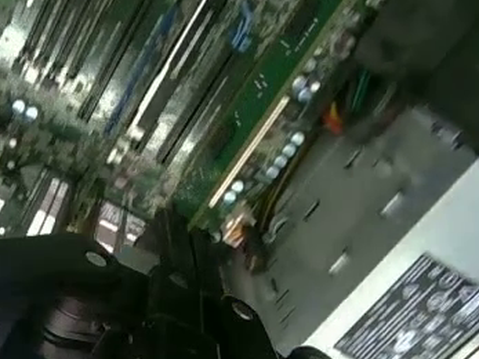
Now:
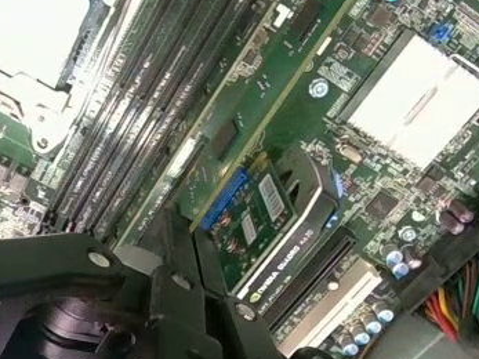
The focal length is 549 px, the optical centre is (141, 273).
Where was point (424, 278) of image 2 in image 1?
[321, 96]
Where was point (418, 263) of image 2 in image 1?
[317, 85]
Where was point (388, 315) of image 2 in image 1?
[299, 138]
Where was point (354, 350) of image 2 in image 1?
[274, 172]
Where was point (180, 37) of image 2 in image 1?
out of view
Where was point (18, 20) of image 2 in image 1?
out of view
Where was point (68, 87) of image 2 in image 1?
out of view
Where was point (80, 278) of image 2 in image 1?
on the gripper
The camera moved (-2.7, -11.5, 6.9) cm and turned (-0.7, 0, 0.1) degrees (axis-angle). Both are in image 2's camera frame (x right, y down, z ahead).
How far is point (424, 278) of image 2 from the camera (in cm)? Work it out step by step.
Match in image 1: (321, 96)
Lens distortion: small
With the camera's turn undone = (321, 96) rotated by (0.7, 0, -0.1) degrees = (321, 88)
Parallax in y = 88 - 278 = -190 px
Pixels from centre = 88 - 273 = -185 px
Depth = (focal length × move down - pixels from centre × move ahead) / parallax = (549 × (-11.5) - (-185) × 6.9) / (-190) = (-6313.5 - (-1276.5)) / (-190) = -5037 / (-190) = 26.5 cm
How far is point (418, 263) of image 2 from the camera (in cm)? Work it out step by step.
Match in image 1: (317, 85)
Lens distortion: small
With the camera's turn undone = (317, 85) rotated by (0.7, 0, -0.1) degrees = (317, 77)
Parallax in y = 77 - 263 = -186 px
Pixels from centre = 77 - 273 = -196 px
Depth = (focal length × move down - pixels from centre × move ahead) / parallax = (549 × (-11.5) - (-196) × 6.9) / (-186) = (-6313.5 - (-1352.4)) / (-186) = -4961.1 / (-186) = 26.7 cm
